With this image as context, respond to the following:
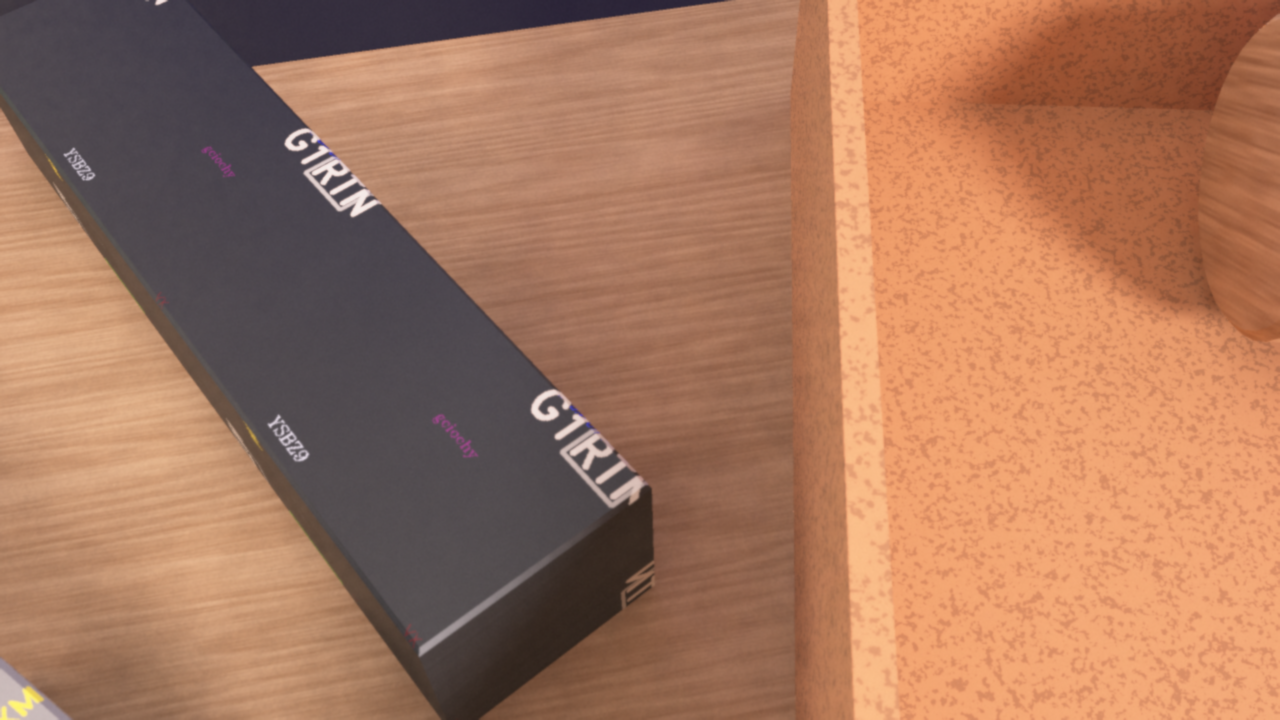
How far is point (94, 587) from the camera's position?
8.79 inches

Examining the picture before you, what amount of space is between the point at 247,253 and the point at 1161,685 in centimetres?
17.8

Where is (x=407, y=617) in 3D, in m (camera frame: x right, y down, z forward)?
(-0.034, 0.038, 0.179)

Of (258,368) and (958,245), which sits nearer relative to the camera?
(258,368)

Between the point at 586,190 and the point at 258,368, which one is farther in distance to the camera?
the point at 586,190

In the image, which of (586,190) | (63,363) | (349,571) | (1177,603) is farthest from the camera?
(586,190)

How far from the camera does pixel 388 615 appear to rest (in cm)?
18.0

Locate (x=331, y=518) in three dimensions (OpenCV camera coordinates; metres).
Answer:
(-0.048, 0.025, 0.189)

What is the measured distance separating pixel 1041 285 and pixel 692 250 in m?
0.075

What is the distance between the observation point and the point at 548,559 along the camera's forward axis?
0.605 ft

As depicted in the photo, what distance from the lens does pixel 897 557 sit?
22.0 centimetres

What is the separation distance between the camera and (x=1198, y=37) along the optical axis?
0.270m

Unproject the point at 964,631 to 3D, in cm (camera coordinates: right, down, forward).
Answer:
(5.7, 4.8, 21.1)

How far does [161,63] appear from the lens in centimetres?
25.4

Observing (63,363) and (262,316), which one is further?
(63,363)

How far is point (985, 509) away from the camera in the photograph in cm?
22.5

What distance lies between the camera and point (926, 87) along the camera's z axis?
0.287 metres

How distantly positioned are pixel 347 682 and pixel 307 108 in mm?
151

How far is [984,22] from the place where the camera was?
0.889 ft

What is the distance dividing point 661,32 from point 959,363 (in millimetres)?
124

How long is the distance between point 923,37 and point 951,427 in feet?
0.313

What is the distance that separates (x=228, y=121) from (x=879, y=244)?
0.456 feet

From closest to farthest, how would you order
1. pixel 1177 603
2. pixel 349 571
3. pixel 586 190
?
pixel 349 571
pixel 1177 603
pixel 586 190
